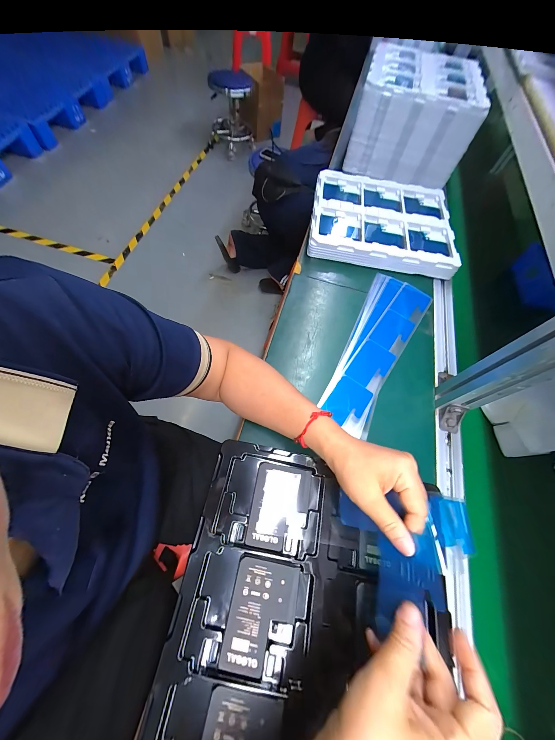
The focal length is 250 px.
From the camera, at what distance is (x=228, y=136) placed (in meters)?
1.91

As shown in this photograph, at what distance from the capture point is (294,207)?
39.18 inches

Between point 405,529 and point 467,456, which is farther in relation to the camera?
point 467,456

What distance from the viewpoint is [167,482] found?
0.46m

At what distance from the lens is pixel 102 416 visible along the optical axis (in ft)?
0.72

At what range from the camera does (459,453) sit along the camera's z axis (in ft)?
1.30

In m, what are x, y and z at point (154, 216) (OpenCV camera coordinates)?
(-0.797, -0.996, 1.643)

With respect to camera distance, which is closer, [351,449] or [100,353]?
[100,353]

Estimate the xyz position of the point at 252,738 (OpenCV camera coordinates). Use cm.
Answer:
(-2.2, 32.2, 22.1)

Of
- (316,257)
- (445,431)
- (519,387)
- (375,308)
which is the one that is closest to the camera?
(519,387)

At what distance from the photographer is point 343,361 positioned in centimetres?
43.9

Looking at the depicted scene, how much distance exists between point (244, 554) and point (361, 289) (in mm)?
496

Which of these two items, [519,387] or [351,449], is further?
[519,387]

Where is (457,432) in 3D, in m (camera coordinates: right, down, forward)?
(0.287, 0.100, 0.404)

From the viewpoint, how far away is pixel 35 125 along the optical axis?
1701 mm

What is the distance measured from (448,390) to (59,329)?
482mm

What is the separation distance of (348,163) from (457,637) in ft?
2.94

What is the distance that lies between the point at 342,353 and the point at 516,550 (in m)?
0.39

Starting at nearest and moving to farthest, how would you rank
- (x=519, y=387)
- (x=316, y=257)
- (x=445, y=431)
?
(x=519, y=387) → (x=445, y=431) → (x=316, y=257)

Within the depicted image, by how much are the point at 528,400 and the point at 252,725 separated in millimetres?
502

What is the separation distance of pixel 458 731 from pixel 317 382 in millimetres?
341

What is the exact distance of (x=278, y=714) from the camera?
0.23m

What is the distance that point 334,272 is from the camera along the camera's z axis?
56.1cm
